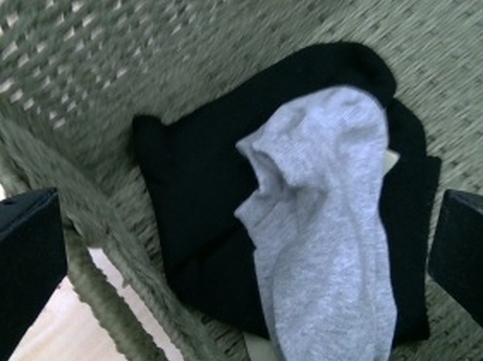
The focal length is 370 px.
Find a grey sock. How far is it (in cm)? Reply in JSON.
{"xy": [325, 244], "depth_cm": 15.8}
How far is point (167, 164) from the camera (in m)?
0.215
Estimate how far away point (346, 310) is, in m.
0.168
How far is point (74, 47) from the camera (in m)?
0.179
